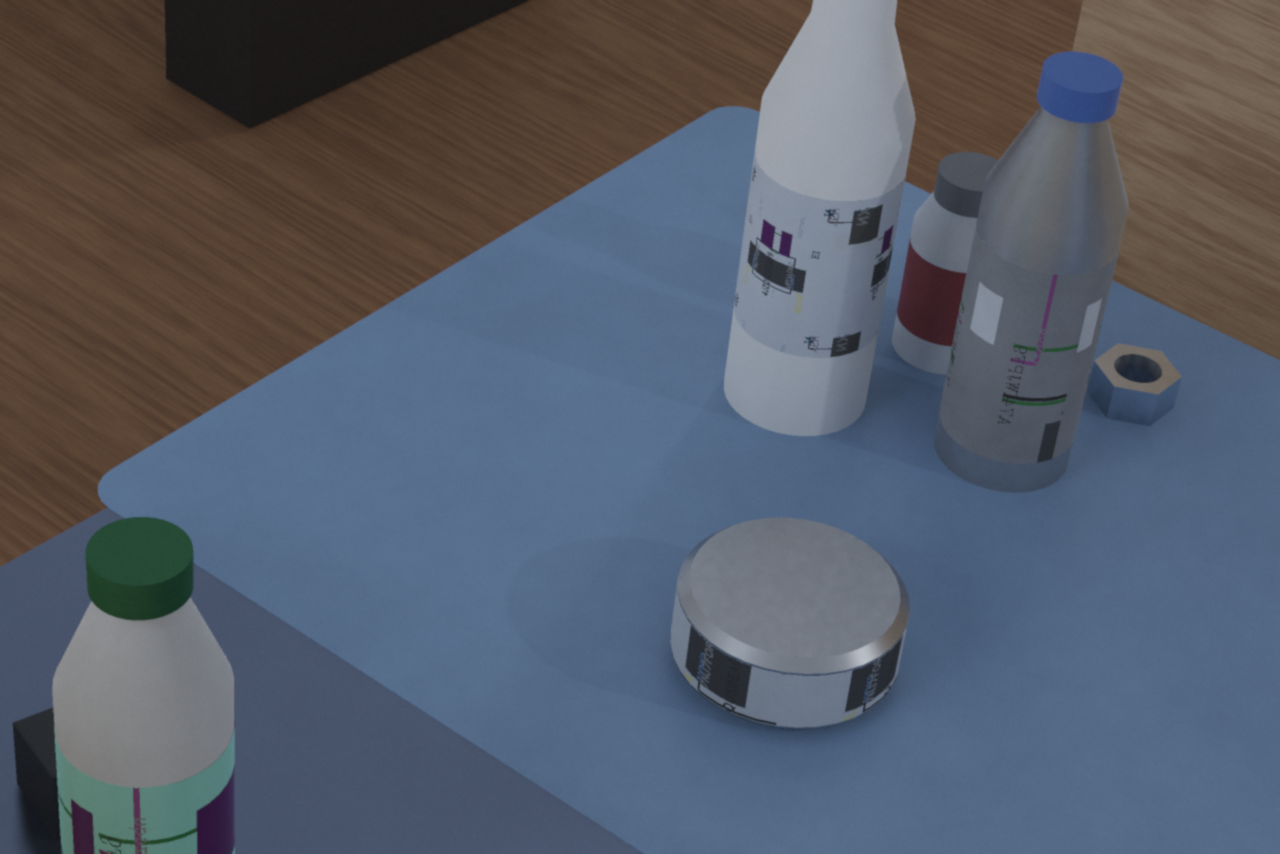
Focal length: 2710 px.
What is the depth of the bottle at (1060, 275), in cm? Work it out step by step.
Physical span ~ 5.5 cm
Opposite edges: (970, 257), (1110, 286)
Span in the image = sqrt((1110 - 970)**2 + (286 - 257)**2) = 143 px
Depth = focal length * physical span / span in the image = 2710 * 5.5 / 143 = 104.2 cm
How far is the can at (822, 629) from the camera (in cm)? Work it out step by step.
Physical span ~ 8.3 cm
Opposite edges: (675, 600), (902, 646)
Span in the image = sqrt((902 - 675)**2 + (646 - 600)**2) = 232 px
Depth = focal length * physical span / span in the image = 2710 * 8.3 / 232 = 97.0 cm
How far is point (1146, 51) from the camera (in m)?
1.496
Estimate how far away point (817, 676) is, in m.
0.953
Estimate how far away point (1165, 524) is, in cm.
108.7
